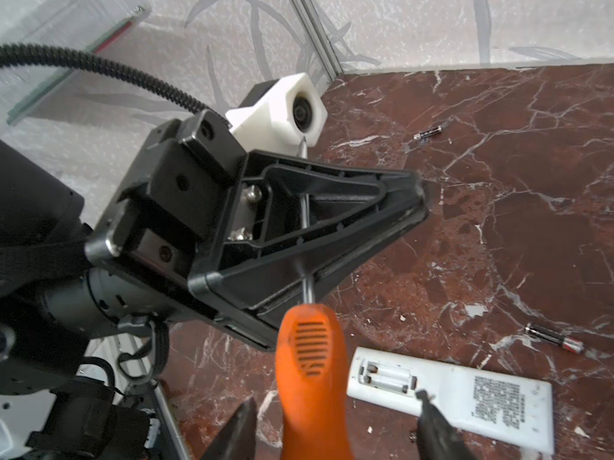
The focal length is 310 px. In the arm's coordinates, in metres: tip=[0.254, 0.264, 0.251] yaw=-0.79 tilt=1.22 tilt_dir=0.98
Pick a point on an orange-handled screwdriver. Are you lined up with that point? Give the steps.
Orange-handled screwdriver: pixel (308, 358)
Spot straight below the gripper: (328, 417)
Offset right in the picture ≈ 0.004 m
Offset up in the picture ≈ 0.010 m
Picture right, in the arm's axes = (cos(yaw), sin(yaw)) = (cos(-0.79), sin(-0.79)) = (0.704, -0.710)
Picture up, in the arm's axes = (-sin(yaw), cos(yaw)) = (0.710, 0.704)
Move = offset right × picture right + offset up × picture up = 0.004 × (0.704, -0.710) + 0.010 × (0.710, 0.704) = (0.010, 0.004) m
Target = tip + move = (0.254, 0.264) + (0.010, 0.004) = (0.264, 0.268) m
Distance to move = √(0.010² + 0.004²) = 0.011 m
Lined up (within 0.02 m)? 0.011 < 0.02, so yes
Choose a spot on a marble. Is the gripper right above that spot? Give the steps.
Marble: pixel (563, 193)
Spot straight below the gripper: (328, 417)
Offset right in the picture ≈ 0.169 m
Offset up in the picture ≈ 0.236 m
Picture right, in the arm's axes = (cos(yaw), sin(yaw)) = (cos(-0.79), sin(-0.79)) = (0.704, -0.710)
Picture up, in the arm's axes = (-sin(yaw), cos(yaw)) = (0.710, 0.704)
Move = offset right × picture right + offset up × picture up = 0.169 × (0.704, -0.710) + 0.236 × (0.710, 0.704) = (0.287, 0.046) m
Target = tip + move = (0.254, 0.264) + (0.287, 0.046) = (0.541, 0.310) m
Distance to move = √(0.287² + 0.046²) = 0.291 m
Lined up (within 0.02 m)? 0.291 ≥ 0.02, so no
